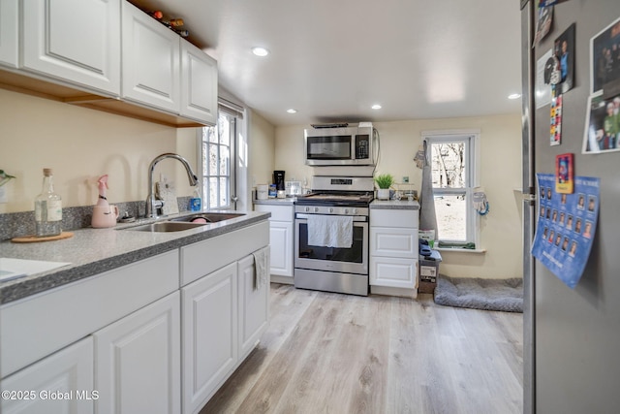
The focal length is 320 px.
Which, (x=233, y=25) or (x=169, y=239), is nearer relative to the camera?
(x=169, y=239)

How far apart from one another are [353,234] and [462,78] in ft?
5.52

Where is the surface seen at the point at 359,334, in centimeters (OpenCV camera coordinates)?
(39, 98, 244)

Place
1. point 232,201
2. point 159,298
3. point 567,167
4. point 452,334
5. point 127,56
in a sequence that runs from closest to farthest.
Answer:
point 567,167
point 159,298
point 127,56
point 452,334
point 232,201

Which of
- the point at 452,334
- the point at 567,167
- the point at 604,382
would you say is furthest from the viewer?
the point at 452,334

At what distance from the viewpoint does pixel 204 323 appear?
4.92 ft

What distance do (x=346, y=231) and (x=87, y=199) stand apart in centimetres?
222

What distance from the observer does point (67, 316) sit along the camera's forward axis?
857 mm

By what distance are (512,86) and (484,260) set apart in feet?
6.27

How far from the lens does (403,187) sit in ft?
12.3

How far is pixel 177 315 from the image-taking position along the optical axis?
4.36 ft

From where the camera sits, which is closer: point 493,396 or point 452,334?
point 493,396

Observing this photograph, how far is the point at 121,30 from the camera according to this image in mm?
1437

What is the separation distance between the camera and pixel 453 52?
2053mm

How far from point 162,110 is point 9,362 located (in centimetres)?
134

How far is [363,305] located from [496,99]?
231 centimetres

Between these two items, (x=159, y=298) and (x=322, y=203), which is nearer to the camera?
(x=159, y=298)

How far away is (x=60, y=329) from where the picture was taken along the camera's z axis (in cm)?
84

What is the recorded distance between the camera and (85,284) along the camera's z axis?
35.8 inches

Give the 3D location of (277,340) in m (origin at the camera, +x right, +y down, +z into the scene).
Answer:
(-0.24, 0.98, 2.32)

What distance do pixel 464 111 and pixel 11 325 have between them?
12.2ft

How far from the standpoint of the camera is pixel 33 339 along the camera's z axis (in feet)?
2.54

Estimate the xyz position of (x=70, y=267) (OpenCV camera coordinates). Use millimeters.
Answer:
(-655, 164, 861)
